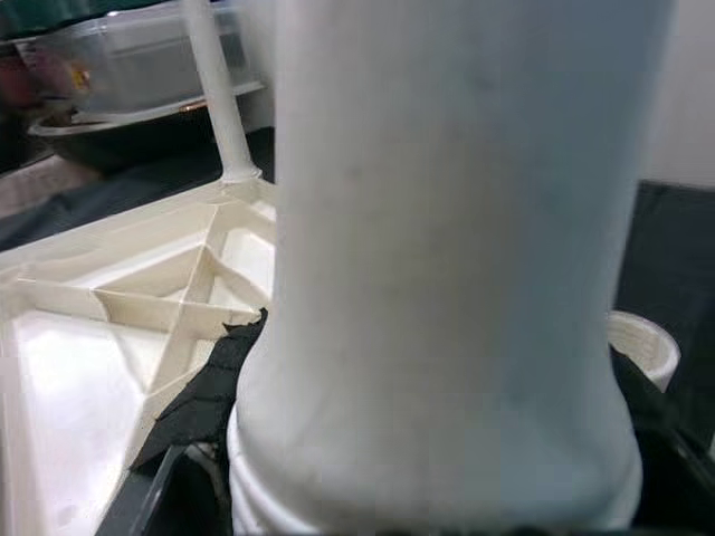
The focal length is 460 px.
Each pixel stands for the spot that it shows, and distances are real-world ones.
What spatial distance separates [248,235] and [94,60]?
48.3cm

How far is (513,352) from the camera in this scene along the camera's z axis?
0.201ft

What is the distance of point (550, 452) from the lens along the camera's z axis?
6.2 centimetres

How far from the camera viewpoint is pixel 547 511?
0.192 ft

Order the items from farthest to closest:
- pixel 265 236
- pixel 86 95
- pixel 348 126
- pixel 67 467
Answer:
pixel 86 95
pixel 265 236
pixel 67 467
pixel 348 126

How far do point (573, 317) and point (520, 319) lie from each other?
0.42 inches

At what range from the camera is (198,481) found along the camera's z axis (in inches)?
2.67

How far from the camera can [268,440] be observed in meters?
0.065

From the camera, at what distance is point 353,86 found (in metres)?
0.075

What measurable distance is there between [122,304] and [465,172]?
1.262ft

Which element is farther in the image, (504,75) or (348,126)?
(348,126)

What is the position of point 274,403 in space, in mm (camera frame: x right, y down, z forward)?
(-13, 20, 67)

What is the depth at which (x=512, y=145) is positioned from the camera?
0.055m

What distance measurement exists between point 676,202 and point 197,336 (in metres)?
0.481

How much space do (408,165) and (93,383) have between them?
13.17 inches

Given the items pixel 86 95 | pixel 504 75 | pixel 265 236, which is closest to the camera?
pixel 504 75

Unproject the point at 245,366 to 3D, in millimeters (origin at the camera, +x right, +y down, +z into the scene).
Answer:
(-20, 17, 77)

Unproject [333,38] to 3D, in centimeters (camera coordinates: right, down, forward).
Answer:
(-0.4, -3.4, 6.8)

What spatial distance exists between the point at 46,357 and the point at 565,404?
405 millimetres

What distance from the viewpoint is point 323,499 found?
60mm

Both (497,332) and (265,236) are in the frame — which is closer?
(497,332)

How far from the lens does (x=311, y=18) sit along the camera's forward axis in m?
0.064

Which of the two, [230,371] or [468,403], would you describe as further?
[230,371]
